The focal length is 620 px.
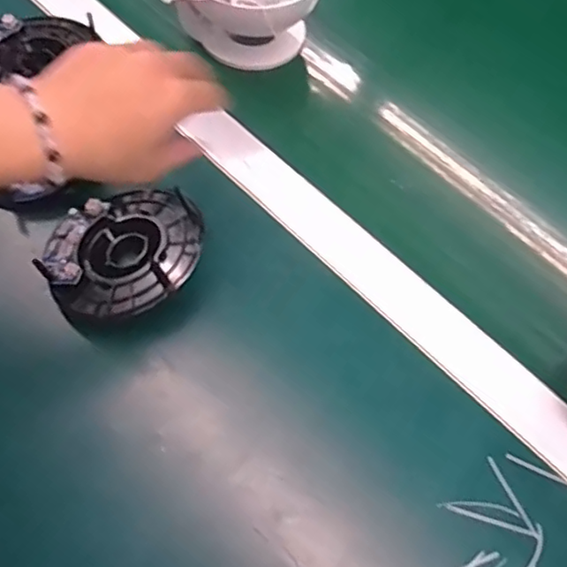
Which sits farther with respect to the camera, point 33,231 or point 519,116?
point 519,116

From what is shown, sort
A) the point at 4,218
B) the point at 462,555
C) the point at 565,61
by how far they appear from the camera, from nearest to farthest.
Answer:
the point at 462,555 → the point at 4,218 → the point at 565,61

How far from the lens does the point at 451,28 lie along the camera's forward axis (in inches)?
39.95

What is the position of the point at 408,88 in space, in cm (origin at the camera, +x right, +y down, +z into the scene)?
(22.7, -35.4, 109.1)

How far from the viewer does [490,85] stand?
1.049 m

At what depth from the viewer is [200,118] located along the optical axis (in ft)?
1.453

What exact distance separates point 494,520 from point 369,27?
878 mm

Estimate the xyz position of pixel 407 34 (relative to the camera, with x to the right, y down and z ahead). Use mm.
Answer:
(213, -429, 1027)

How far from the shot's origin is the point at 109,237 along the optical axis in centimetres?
42.5

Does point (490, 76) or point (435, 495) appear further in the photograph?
point (490, 76)

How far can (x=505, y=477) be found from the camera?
0.372m

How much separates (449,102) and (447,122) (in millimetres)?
36

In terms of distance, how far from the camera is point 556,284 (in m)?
0.449

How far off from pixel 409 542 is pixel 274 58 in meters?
0.394

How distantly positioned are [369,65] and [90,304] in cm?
83.5

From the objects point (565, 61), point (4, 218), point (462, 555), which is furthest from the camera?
point (565, 61)

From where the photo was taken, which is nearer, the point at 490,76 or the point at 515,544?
the point at 515,544

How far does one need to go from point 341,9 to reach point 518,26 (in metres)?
0.298

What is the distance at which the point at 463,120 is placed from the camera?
3.590ft

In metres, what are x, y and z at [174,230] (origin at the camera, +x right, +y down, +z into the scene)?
(-0.071, -0.035, 0.411)

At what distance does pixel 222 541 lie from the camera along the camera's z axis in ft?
1.149

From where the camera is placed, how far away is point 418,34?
1.026 metres

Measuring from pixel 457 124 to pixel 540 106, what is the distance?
0.484ft
